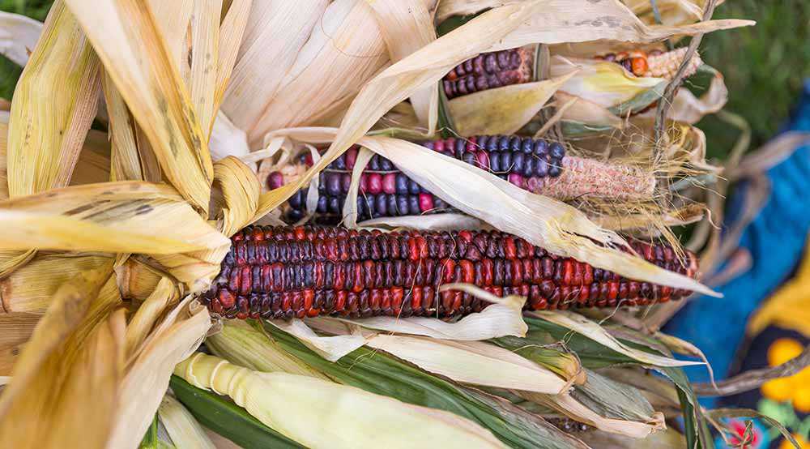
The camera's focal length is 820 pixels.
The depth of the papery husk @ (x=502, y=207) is 12.9 inches.
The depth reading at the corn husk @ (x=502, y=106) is 14.7 inches.
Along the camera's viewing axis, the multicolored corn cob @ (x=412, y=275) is 12.7 inches out.
